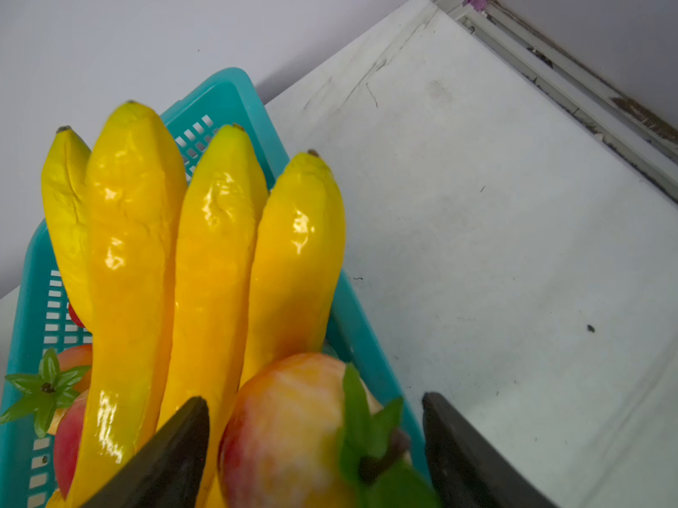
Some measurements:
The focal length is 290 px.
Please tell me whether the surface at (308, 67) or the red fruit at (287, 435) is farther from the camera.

The surface at (308, 67)

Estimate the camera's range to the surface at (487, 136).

24.8cm

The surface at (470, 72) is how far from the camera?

27.3cm

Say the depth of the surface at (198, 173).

9.6cm

